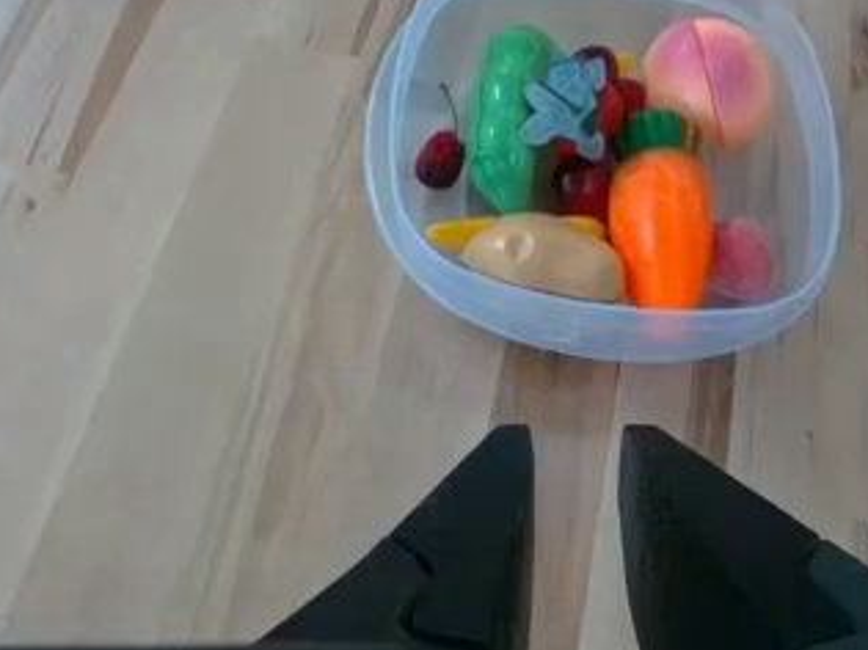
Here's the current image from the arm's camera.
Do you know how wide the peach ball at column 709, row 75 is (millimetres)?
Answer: 53 mm.
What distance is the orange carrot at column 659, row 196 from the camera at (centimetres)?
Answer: 31.5 cm.
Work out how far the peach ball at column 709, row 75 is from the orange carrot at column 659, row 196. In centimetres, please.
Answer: 5.9 cm.
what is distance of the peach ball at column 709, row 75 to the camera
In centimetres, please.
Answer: 33.9 cm.
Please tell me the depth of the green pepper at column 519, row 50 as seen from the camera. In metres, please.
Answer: 0.348 m.
